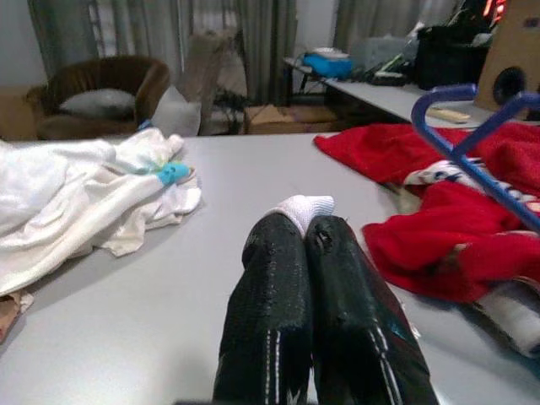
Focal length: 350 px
**Question:** Which is closest to the camera between the spot at (516, 187) and the spot at (185, 207)?
**Answer:** the spot at (516, 187)

**Question:** Would you say the spot at (139, 198) lies more than 65cm from where the camera is? (yes/no)
**Answer:** no

**Question:** need distance the spot at (139, 198) to the spot at (391, 221)
Give it in cm. A rough figure will do.
**Answer:** 29cm

**Question:** Please tell me the depth of the spot at (391, 221) as seen from the camera. Give it in cm. A rough figure will do.
**Answer:** 36cm

